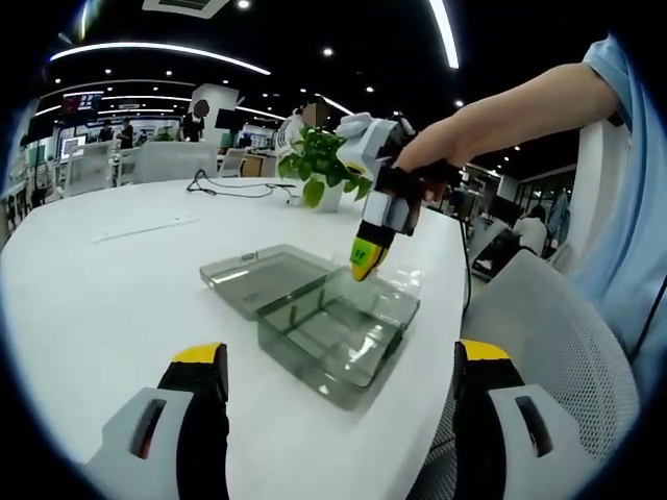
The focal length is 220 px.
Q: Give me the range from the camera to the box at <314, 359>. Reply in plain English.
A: The depth is 0.155 m.
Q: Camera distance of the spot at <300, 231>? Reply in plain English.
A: Maybe 0.546 m.
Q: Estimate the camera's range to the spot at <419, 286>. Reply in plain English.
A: Roughly 0.412 m.
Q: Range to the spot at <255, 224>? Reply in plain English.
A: It's 0.522 m away.
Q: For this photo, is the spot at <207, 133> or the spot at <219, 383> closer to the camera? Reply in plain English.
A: That's the spot at <219, 383>.
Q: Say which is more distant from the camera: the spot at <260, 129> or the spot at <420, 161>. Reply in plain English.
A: It's the spot at <260, 129>.
